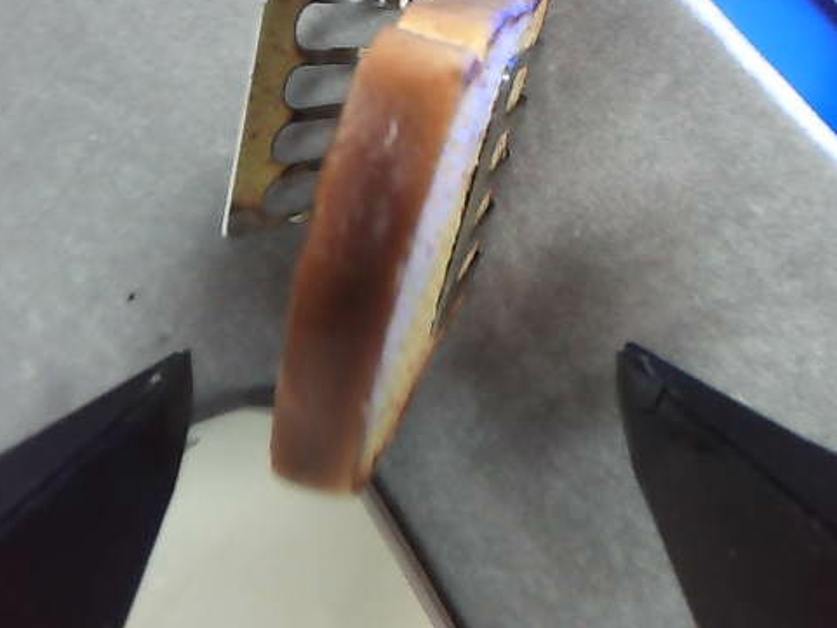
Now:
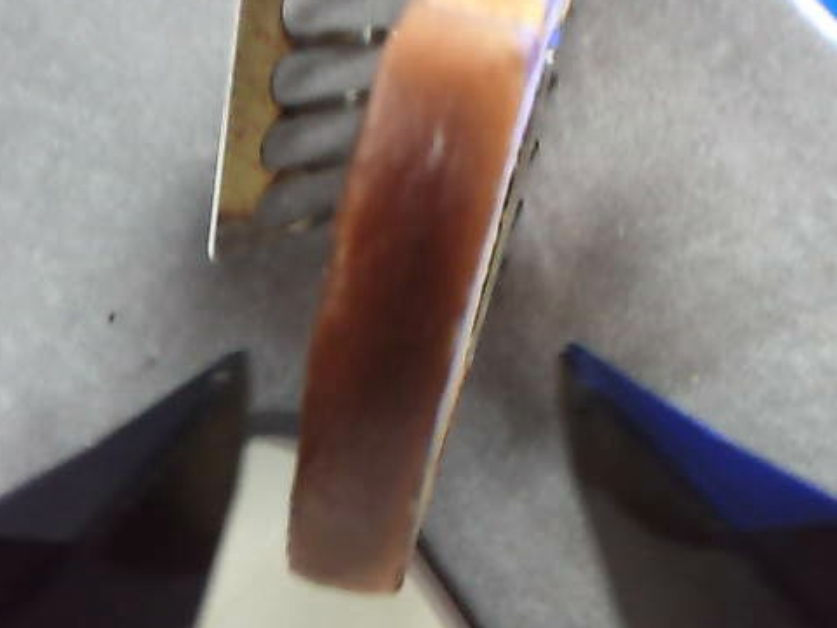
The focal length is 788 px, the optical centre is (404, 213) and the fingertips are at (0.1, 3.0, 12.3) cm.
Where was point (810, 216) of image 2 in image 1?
[734, 225]
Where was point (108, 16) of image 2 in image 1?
[147, 27]
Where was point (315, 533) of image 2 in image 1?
[289, 429]
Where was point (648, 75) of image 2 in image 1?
[602, 99]
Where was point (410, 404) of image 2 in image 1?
[363, 325]
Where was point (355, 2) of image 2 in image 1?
[359, 25]
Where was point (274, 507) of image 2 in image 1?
[266, 467]
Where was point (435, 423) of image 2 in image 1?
[385, 342]
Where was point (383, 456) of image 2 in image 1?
[342, 363]
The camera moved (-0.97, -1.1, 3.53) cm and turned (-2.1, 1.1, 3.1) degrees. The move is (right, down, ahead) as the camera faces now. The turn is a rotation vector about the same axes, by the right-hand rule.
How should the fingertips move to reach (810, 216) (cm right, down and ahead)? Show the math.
Same point in image 1: (734, 225)
Lens distortion: small
Without the rotation = (734, 225) rotated by (2.1, -1.1, -3.1) degrees = (716, 179)
Disparity in x = 716 - 810 = -94 px
Pixels from centre = 716 - 404 = 312 px
Depth = (focal length · move right - pixels from centre · move ahead) / disparity = (788 · (-0.97) - 312 · 3.53) / (-94) = (-764.36 - 1101.36) / (-94) = -1865.72 / (-94) = 19.8 cm
Right of the camera = (x - centre x) · depth / focal length = (810 - 404) · 19.8 / 788 = 10.2 cm
Down from the camera = (y - centre y) · depth / focal length = (216 - 213) · 19.8 / 788 = 0.1 cm
Offset = (right, down, depth) - fingertips = (10.2, 0.1, 19.8) - (0.1, 3.0, 12.3) = (10.1, -2.9, 7.5) cm
If I closed now, would that point be between the fingertips? no
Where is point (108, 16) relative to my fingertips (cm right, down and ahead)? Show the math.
Same point in image 1: (147, 27)
Lens distortion: small
Without the rotation = (147, 27) rotated by (2.1, -1.1, -3.1) degrees = (117, 10)
Disparity in x = 117 - 108 = 9 px, too small to triangulate
Depth ≈ 28.1 cm
Right of the camera = (x - centre x) · depth / focal length = (108 - 404) · 28.1 / 788 = -10.6 cm
Down from the camera = (y - centre y) · depth / focal length = (16 - 213) · 28.1 / 788 = -7.0 cm
Offset = (right, down, depth) - fingertips = (-10.6, -7.0, 28.1) - (0.1, 3.0, 12.3) = (-10.7, -10.0, 15.8) cm
If I closed now, would that point be between the fingertips? no
